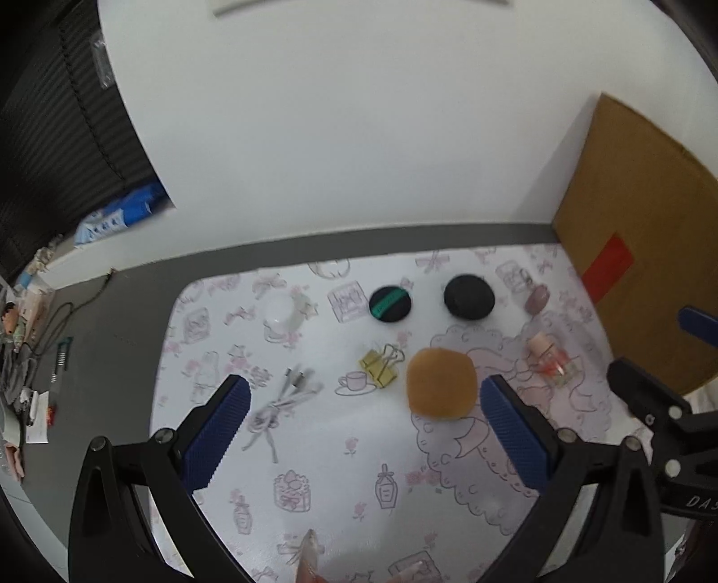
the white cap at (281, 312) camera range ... 0.25 m.
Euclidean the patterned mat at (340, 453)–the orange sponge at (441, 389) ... 0.10 m.
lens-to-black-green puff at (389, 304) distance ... 0.26 m.
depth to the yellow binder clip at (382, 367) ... 0.23 m.
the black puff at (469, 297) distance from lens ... 0.26 m.
